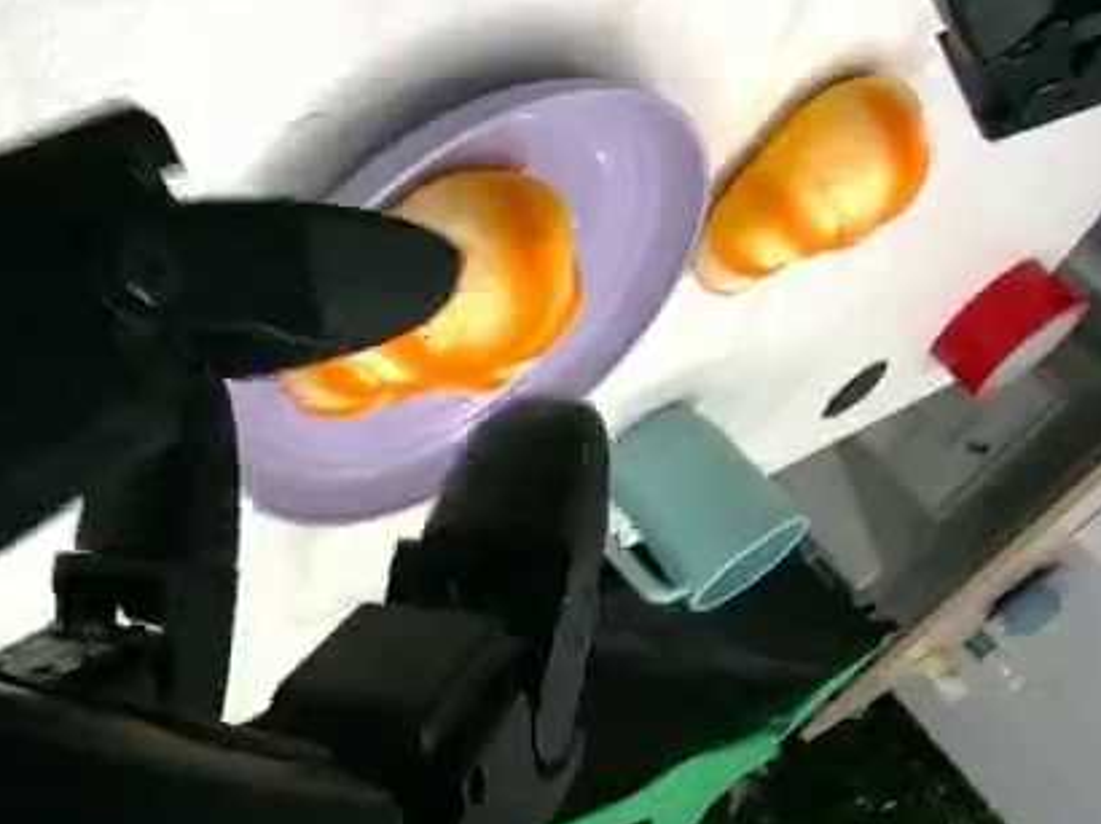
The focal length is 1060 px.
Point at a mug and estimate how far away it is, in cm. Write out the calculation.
Location: (707, 511)
Edges: (623, 573), (743, 454)
Size in the image = √((743 − 623)² + (573 − 454)²) = 169 px
Actual size ≈ 9.0 cm
Depth = focal length × actual size / size in the image = 1060 × 9.0 / 169 = 56.4 cm
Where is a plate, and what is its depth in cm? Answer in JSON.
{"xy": [640, 162], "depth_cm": 35.8}
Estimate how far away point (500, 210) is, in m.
0.312
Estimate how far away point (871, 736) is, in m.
3.719
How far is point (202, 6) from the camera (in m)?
0.236
